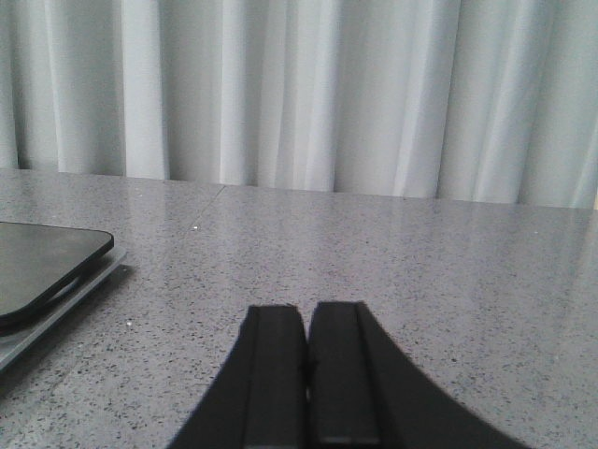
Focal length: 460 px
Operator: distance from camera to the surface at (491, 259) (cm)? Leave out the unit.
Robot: 49
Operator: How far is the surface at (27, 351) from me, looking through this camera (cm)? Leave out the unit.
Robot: 29
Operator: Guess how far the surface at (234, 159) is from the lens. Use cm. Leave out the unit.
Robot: 72
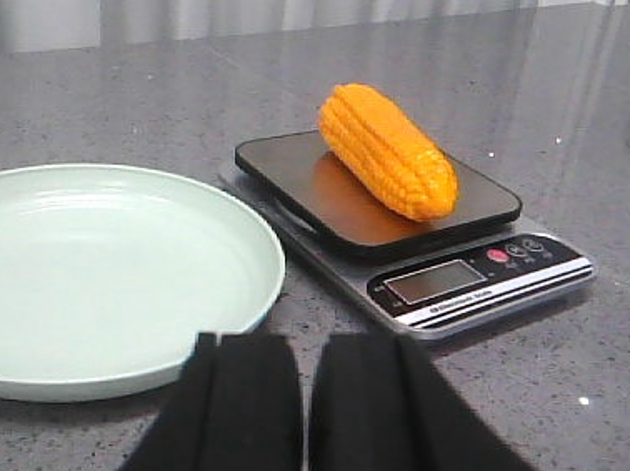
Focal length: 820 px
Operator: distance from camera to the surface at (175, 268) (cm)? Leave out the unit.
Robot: 44
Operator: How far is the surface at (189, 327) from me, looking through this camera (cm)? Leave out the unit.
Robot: 39
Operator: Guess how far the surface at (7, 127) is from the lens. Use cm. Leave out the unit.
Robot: 59
